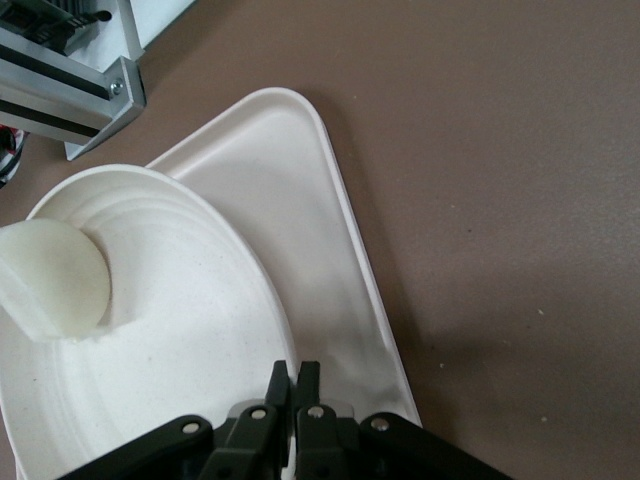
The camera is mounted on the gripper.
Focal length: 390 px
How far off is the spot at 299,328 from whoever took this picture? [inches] Roughly 7.2 in.
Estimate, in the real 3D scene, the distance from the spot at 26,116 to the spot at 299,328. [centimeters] I get 20.4 cm.
